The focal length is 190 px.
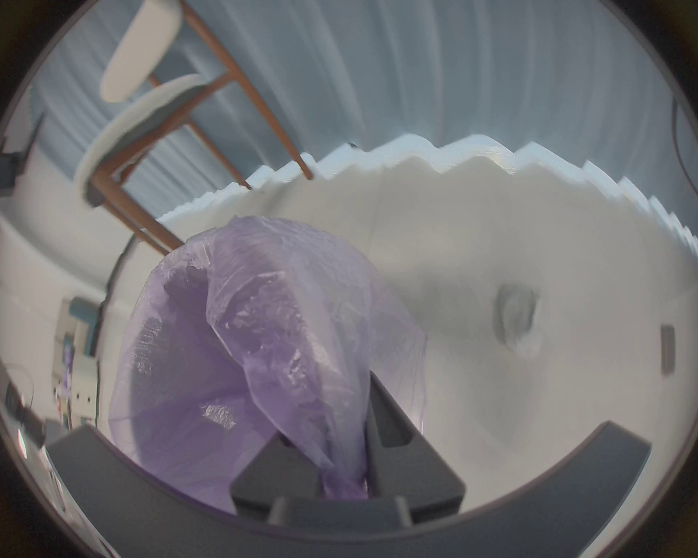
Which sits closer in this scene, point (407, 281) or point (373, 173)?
point (407, 281)

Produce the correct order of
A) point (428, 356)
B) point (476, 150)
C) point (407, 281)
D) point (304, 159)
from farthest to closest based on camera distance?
point (304, 159) > point (476, 150) > point (407, 281) > point (428, 356)

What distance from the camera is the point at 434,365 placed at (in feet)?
0.86

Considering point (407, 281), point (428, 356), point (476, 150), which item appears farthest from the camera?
point (476, 150)

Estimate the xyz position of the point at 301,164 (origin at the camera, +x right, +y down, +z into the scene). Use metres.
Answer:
(-0.155, -0.375, 0.548)

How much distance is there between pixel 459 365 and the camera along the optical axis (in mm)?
249

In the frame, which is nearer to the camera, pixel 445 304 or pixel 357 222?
pixel 445 304

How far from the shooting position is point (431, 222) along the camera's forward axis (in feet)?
1.21

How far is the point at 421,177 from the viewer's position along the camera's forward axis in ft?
1.41

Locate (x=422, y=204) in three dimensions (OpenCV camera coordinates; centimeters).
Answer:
(16.9, -17.0, 39.6)

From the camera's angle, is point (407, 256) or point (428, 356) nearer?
point (428, 356)

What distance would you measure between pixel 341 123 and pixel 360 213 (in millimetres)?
328

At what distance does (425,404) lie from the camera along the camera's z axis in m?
0.24

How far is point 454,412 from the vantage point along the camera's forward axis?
22.0 cm

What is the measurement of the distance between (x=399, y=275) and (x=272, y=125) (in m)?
0.53

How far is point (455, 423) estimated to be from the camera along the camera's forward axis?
0.21 m

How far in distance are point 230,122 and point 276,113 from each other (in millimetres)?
229

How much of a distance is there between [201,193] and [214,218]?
12.19 inches

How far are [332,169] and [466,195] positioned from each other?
419 mm

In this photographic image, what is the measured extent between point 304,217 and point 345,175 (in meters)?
0.19

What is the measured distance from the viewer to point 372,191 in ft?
1.52

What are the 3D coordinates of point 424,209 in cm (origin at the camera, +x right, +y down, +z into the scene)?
(16.8, -15.6, 38.9)

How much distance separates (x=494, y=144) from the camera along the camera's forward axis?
0.39 m
